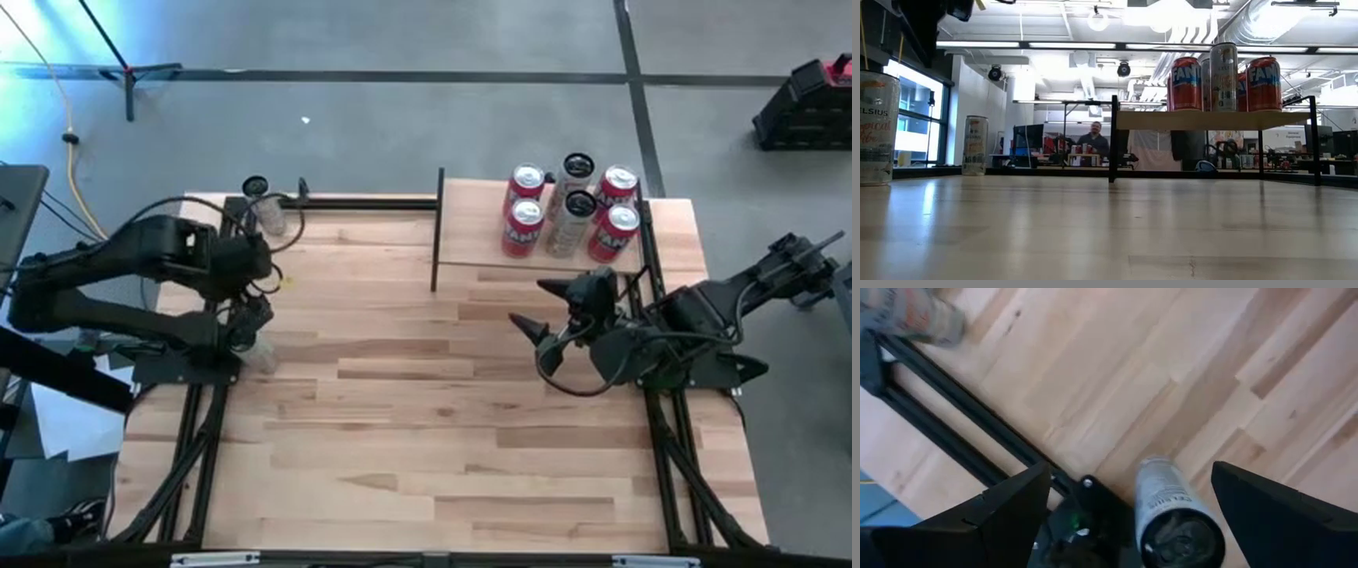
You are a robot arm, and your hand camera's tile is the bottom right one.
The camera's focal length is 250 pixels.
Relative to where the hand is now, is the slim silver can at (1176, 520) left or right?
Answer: right
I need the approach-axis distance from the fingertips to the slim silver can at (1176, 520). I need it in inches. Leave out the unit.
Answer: 1.3
